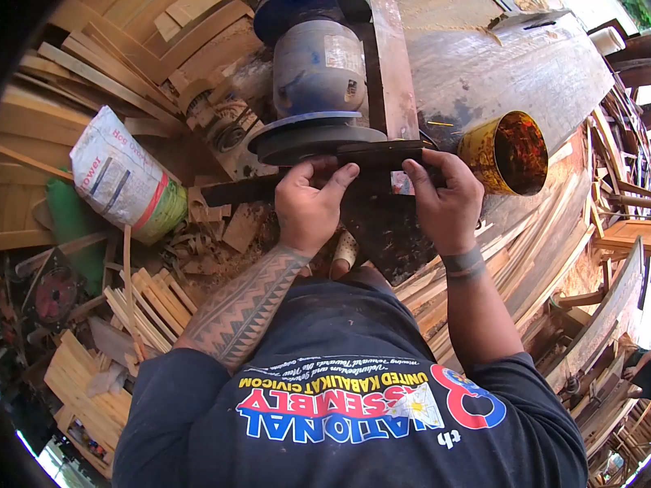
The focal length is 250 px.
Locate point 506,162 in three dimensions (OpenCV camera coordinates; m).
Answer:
(0.422, -0.201, 0.460)

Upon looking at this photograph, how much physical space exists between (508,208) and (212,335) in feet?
4.653

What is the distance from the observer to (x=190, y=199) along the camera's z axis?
3.637ft

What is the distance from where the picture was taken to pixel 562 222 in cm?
104.3

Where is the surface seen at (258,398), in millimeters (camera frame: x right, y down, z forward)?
(-64, 136, 188)

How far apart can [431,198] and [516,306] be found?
1393 millimetres

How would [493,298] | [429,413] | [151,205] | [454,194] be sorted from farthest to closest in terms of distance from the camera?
[151,205] → [493,298] → [454,194] → [429,413]

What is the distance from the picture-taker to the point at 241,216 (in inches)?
47.34

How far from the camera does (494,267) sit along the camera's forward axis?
1209 mm

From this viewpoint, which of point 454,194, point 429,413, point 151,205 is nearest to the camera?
point 429,413

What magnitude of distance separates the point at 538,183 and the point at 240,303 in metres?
0.565

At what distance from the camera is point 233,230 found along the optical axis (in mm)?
1213

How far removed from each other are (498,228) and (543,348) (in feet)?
4.182

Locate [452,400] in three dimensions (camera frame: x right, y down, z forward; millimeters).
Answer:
(116, 149, 181)

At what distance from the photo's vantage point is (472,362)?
0.299 meters

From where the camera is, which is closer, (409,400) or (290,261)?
(409,400)

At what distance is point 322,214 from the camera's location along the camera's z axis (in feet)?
0.976

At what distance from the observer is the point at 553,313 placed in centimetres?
125.5

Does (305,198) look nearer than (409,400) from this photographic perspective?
No

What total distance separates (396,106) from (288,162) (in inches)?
7.32

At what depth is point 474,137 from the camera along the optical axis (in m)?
0.395

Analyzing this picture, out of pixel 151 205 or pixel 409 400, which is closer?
pixel 409 400

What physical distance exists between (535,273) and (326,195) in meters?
1.408
